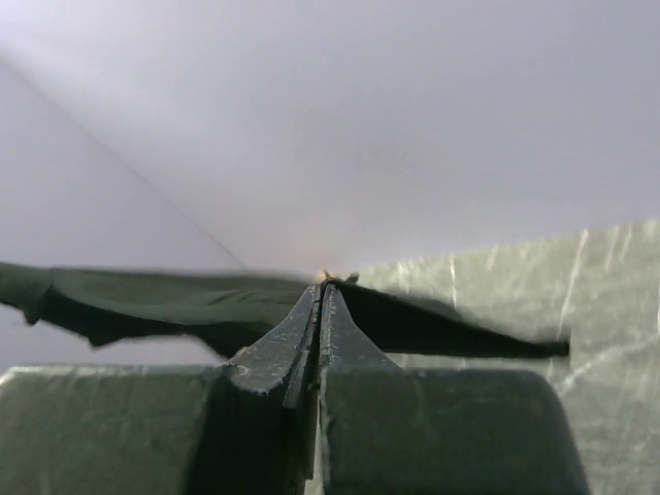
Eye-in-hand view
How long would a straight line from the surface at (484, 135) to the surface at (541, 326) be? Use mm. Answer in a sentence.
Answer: The straight-line distance between the surface at (484, 135) and the surface at (541, 326) is 307 millimeters.
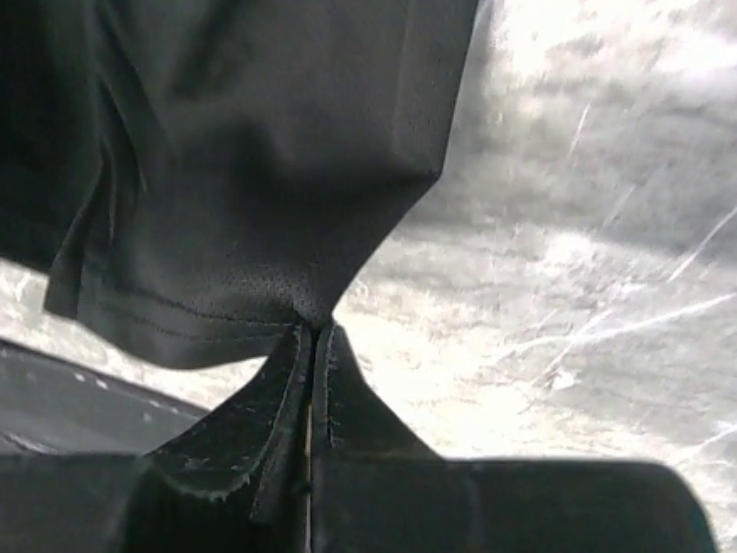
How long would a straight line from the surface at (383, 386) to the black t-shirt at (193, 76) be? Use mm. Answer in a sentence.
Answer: The straight-line distance between the surface at (383, 386) and the black t-shirt at (193, 76) is 121 millimeters.
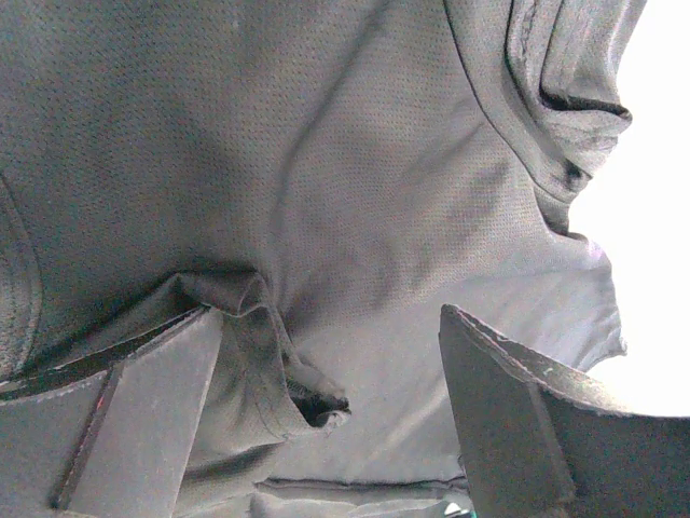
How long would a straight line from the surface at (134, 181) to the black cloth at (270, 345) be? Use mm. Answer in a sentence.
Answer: The straight-line distance between the surface at (134, 181) and the black cloth at (270, 345) is 81 millimeters.
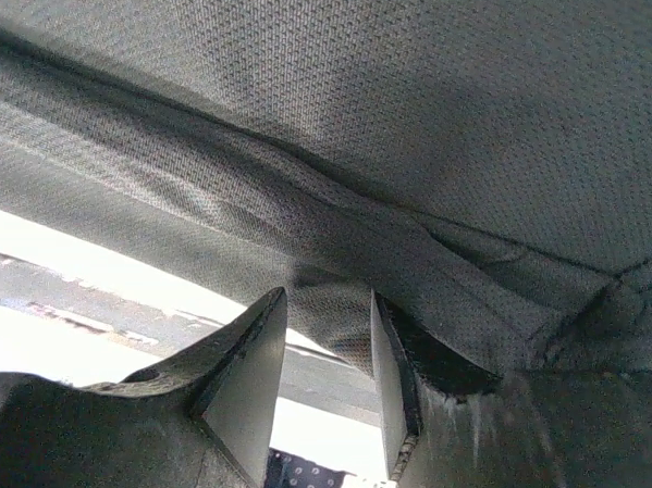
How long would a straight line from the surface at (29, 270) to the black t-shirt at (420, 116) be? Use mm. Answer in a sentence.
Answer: The straight-line distance between the surface at (29, 270) and the black t-shirt at (420, 116) is 255 millimeters.
